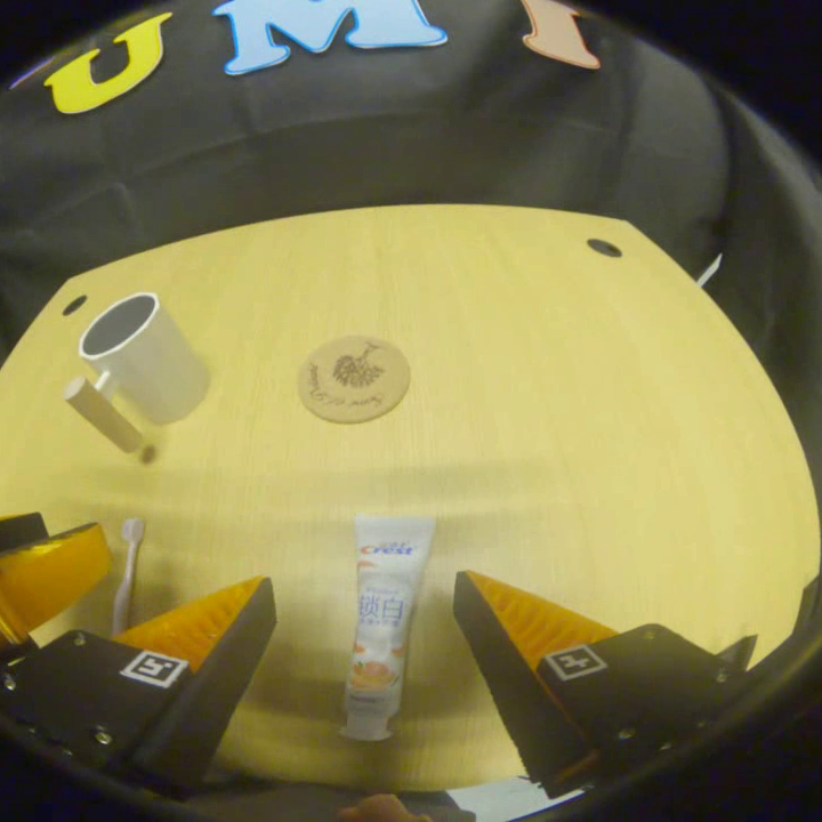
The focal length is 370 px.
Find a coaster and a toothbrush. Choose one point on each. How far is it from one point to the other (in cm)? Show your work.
Coaster: pixel (355, 369), depth: about 30.7 cm
Toothbrush: pixel (131, 529), depth: about 22.8 cm
Difference in the image plane: about 22.2 cm
Depth difference = 30.7 - 22.8 = 7.9 cm
Total distance = sqrt(difference in the image plane^2 + depth difference^2) = sqrt(22.2^2 + 7.9^2) = 23.6 cm
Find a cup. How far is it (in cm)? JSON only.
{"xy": [137, 352], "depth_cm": 22.1}
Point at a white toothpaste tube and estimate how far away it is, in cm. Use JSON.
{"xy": [395, 538], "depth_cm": 20.1}
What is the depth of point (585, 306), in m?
0.330
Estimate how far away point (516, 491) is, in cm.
23.3
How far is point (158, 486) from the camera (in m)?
0.262
